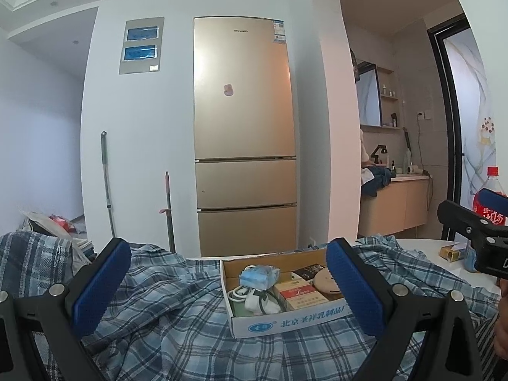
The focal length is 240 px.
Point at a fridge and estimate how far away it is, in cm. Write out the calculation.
Position in the image: (243, 127)
Opposite edges: (194, 137), (294, 133)
Span in the image = √((294 − 194)² + (137 − 133)²) = 100 px
Actual span ≈ 51.9 cm
Distance = focal length × actual span ÷ span in the image = 240 × 51.9 ÷ 100 = 124.6 cm
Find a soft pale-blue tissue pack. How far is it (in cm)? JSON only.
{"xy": [260, 277], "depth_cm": 31.9}
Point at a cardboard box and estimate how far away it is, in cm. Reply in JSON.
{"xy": [243, 327], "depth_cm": 24.6}
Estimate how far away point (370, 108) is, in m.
1.876
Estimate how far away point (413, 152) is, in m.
1.727
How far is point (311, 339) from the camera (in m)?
0.233
